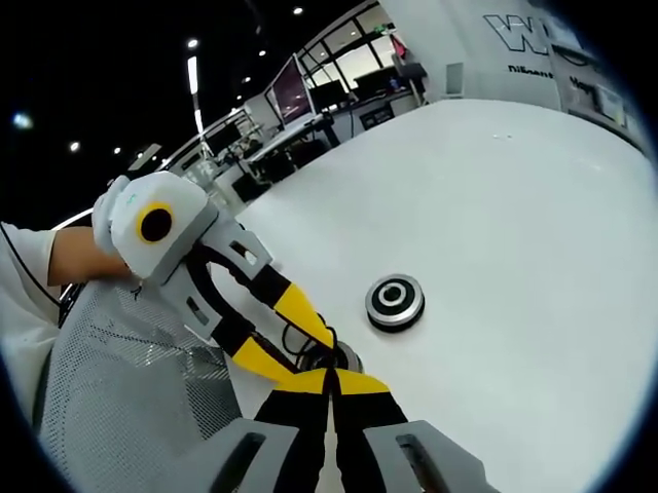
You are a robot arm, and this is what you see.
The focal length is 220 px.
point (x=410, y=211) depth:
9.3 in
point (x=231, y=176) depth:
119.2 in
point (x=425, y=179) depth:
10.7 in
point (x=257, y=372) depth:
4.5 in
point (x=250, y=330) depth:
5.0 in
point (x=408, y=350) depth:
5.2 in
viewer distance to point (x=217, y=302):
5.4 in
